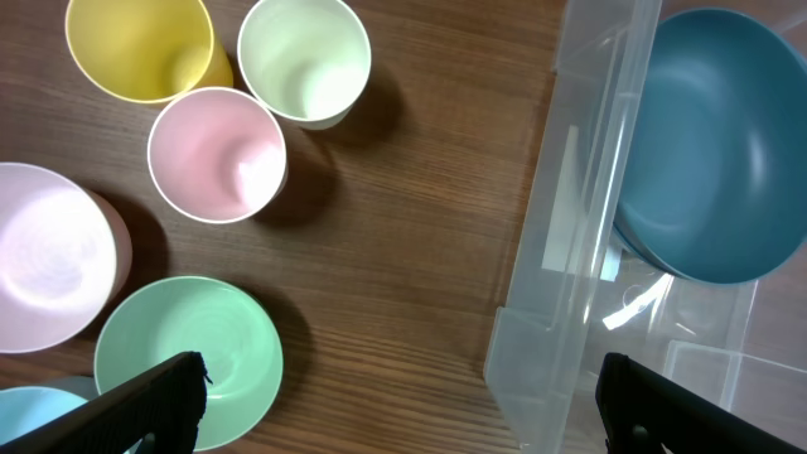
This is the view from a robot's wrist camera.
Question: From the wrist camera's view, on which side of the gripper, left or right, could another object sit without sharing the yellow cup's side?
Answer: right

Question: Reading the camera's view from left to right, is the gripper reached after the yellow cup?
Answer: yes

